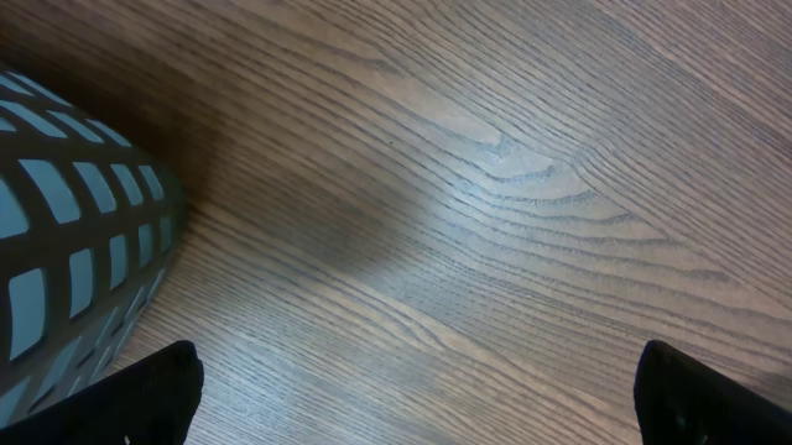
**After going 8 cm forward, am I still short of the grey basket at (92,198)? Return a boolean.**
false

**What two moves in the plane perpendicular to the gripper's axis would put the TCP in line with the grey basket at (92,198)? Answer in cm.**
left: 10.0 cm and up: 2.2 cm

